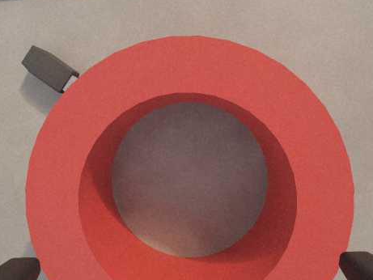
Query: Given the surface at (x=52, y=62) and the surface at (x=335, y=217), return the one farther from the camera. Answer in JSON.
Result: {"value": "surface at (x=52, y=62)"}
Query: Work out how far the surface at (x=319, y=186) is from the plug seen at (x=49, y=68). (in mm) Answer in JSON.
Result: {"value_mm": 124}
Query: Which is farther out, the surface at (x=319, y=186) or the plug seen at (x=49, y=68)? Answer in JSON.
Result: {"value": "plug seen at (x=49, y=68)"}
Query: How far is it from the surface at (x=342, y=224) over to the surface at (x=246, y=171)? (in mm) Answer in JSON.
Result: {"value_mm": 56}
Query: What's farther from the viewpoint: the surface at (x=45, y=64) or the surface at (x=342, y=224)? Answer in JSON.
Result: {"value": "surface at (x=45, y=64)"}
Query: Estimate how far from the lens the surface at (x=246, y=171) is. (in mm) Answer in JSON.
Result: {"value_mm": 167}
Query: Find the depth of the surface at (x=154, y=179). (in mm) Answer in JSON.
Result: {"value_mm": 168}
